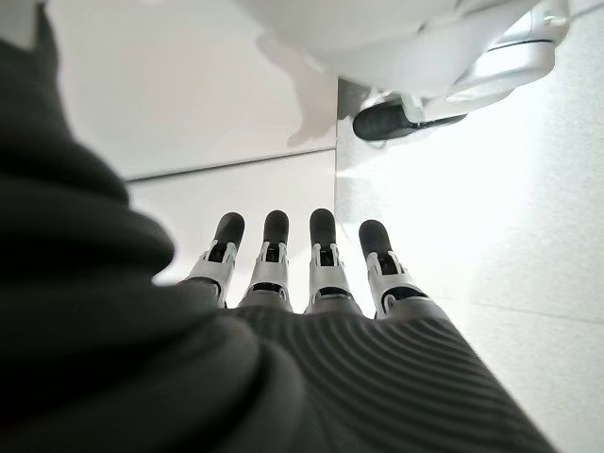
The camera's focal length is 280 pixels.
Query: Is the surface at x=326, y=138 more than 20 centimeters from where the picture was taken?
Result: Yes.
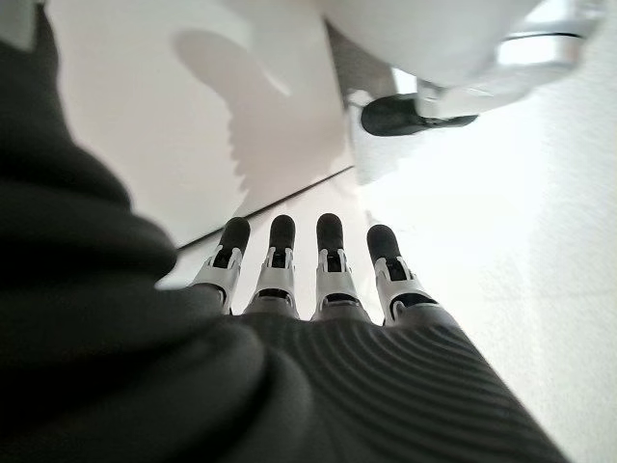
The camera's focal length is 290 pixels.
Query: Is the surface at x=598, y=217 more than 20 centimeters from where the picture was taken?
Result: Yes.
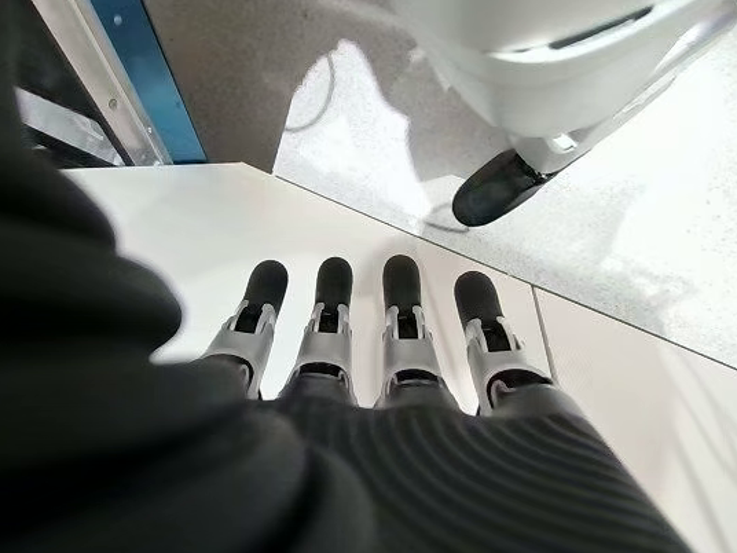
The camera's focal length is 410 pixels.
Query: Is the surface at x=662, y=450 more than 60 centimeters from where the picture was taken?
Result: No.
